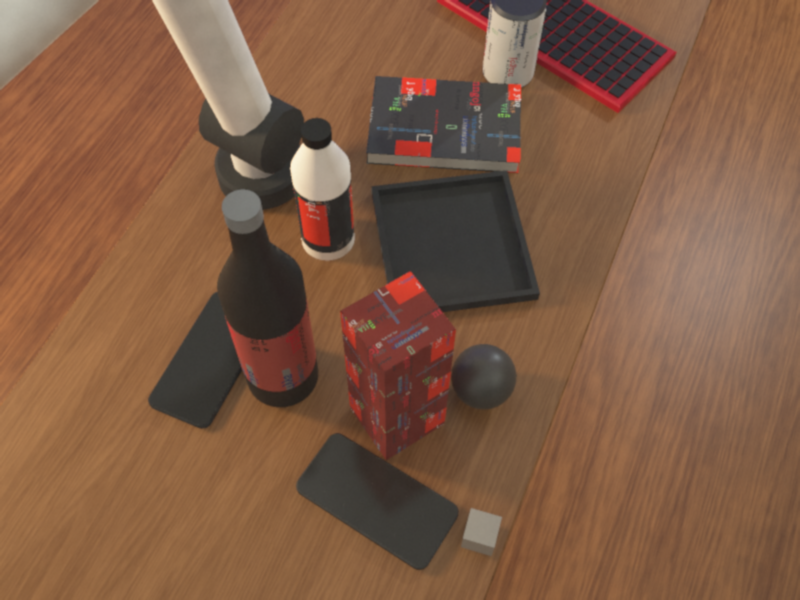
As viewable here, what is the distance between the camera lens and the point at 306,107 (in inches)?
45.11

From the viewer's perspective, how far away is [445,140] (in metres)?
1.093

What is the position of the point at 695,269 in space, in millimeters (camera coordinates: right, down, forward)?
(589, -61, 1803)

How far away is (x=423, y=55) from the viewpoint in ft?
3.913

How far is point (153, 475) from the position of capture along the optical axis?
2.953 feet

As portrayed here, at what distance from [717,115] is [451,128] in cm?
112.8

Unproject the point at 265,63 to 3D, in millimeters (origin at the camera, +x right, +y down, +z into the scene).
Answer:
(-176, -310, 1184)

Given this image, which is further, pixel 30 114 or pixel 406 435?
pixel 30 114

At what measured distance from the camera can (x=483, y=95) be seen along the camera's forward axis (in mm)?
1130

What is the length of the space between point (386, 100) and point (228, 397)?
42.7 centimetres

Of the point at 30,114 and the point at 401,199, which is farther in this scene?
the point at 30,114

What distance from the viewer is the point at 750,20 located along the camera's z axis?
85.04 inches

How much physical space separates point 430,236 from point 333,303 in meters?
0.140

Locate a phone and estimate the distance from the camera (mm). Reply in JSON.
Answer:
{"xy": [378, 500], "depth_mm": 880}

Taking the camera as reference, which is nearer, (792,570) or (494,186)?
(494,186)

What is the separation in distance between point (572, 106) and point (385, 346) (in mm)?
547

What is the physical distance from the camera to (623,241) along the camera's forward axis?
1836mm

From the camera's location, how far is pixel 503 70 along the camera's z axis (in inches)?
44.54
